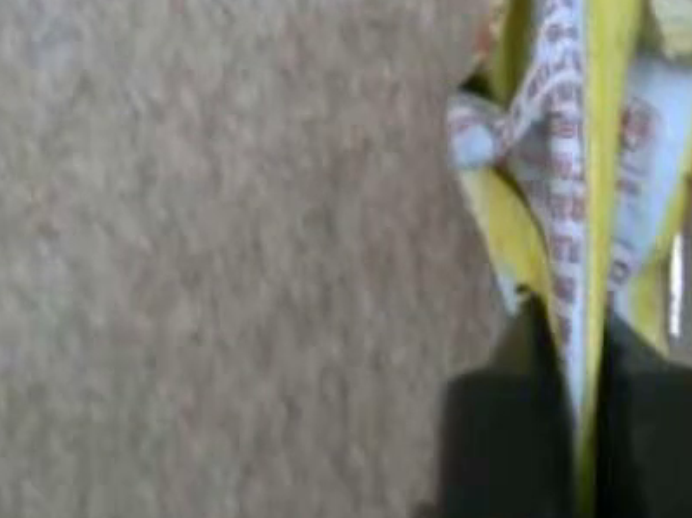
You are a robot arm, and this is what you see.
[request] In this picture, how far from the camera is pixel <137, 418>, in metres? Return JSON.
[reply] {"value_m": 0.133}
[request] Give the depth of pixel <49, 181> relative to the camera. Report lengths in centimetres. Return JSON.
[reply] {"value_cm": 14.7}
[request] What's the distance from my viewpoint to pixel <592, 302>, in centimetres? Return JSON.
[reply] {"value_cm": 11.1}
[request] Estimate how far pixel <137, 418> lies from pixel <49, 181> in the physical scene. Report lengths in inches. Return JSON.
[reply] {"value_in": 1.4}
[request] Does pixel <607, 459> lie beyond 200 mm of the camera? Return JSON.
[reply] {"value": false}
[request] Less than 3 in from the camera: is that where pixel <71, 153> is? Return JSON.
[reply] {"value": false}
